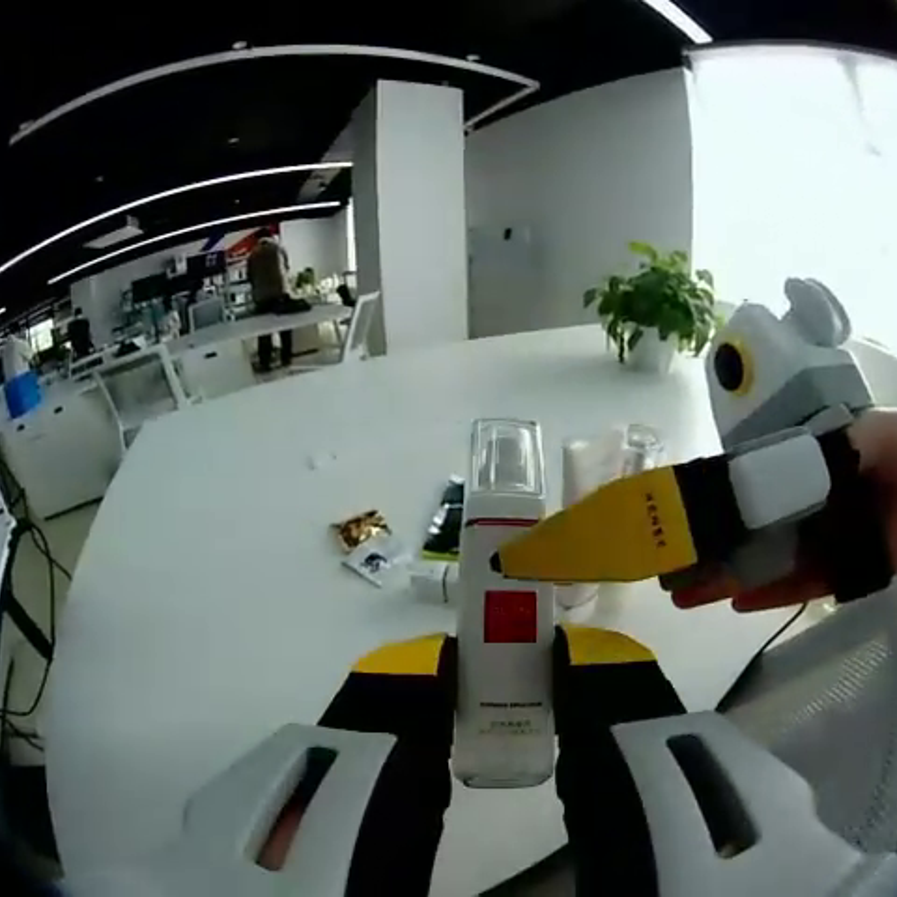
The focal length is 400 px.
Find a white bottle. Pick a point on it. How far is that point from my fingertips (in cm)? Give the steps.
Where the fingertips would meet: pixel (478, 600), depth ≈ 12.4 cm
White bottle: pixel (503, 645), depth ≈ 9.8 cm
Ahead = object depth - fingertip depth = 9.8 - 12.4 = -2.6 cm
Right of the fingertips ≈ 0.7 cm
Down from the fingertips ≈ 0.3 cm
Straight-line distance = √(ahead² + right² + down²) = √((-2.6)² + 0.7² + 0.3²) = 2.7 cm
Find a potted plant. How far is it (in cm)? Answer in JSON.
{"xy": [656, 299], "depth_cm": 88.2}
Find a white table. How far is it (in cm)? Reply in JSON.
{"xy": [217, 561], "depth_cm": 38.7}
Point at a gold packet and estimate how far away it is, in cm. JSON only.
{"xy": [363, 531], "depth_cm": 44.6}
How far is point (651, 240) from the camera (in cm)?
224.8
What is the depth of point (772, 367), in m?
0.129
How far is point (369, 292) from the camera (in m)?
2.860
